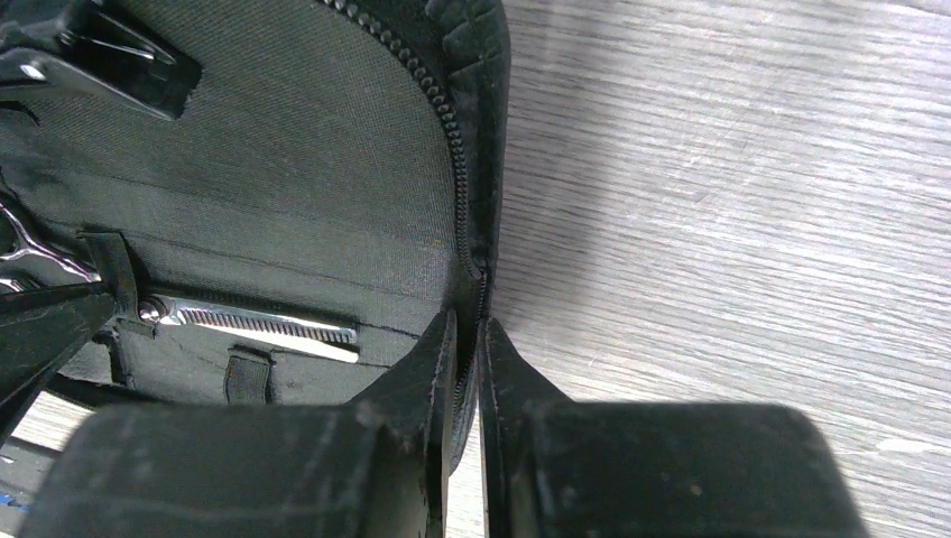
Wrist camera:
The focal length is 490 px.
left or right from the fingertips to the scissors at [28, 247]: Left
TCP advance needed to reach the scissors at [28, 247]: 28 mm
